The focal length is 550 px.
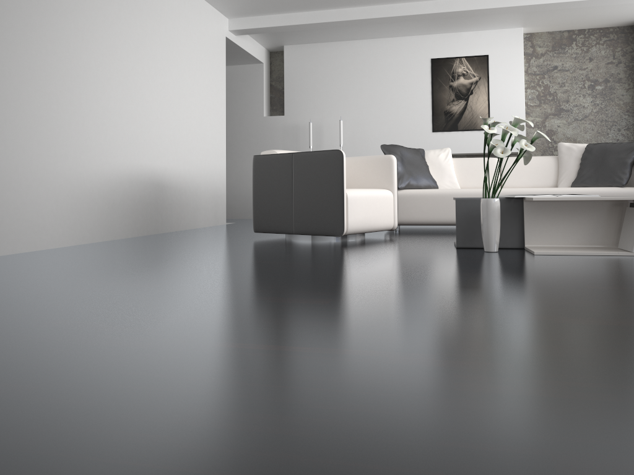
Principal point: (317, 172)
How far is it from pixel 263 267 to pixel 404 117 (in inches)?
205

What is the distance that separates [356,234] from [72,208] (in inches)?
79.7

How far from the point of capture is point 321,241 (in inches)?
157

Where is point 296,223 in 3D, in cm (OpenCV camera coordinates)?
(-15, 38, 402)

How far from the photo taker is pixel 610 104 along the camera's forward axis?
279 inches

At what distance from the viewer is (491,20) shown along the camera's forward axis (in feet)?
22.3

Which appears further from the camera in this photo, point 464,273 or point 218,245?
point 218,245

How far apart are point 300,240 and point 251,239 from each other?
0.44 metres

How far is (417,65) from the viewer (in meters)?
7.42

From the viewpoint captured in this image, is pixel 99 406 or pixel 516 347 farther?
pixel 516 347

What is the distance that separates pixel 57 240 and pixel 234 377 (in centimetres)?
309

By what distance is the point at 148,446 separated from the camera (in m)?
0.75

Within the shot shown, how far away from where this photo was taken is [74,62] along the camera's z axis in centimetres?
388

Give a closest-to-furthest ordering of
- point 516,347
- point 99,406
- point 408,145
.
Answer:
point 99,406 → point 516,347 → point 408,145

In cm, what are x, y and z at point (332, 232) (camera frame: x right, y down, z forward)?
(11, 42, 383)

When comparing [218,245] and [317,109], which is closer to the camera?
[218,245]

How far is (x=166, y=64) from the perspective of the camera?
5.16 meters

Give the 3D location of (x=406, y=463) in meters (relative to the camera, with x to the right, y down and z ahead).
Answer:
(0.11, 0.37, 0.69)

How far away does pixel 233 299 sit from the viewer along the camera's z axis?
1.80 meters

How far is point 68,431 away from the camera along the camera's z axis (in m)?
0.80

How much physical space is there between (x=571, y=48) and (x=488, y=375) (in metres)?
7.22

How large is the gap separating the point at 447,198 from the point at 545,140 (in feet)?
10.2

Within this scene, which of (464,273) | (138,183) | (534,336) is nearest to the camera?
(534,336)
